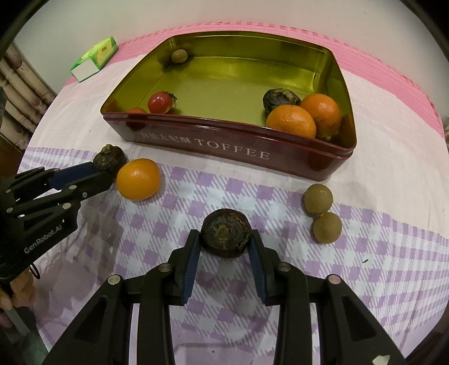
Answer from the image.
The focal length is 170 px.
**If you set the small brown fruit at (328, 226) next to the orange at (137, 181) on a table, which would be smaller?
[A] the orange
[B] the small brown fruit**
B

**The small brown fruit at (328, 226) is the destination. Which way should the dark wrinkled fruit at (226, 228) be pushed: left or right?
[A] left
[B] right**
B

**Which direction, right or left, would a robot push the dark wrinkled fruit at (226, 228) to get it to the orange at (137, 181)?
[A] right
[B] left**
B

**Is the width of the dark wrinkled fruit at (226, 228) greater than 5.9cm?
[A] No
[B] Yes**
A

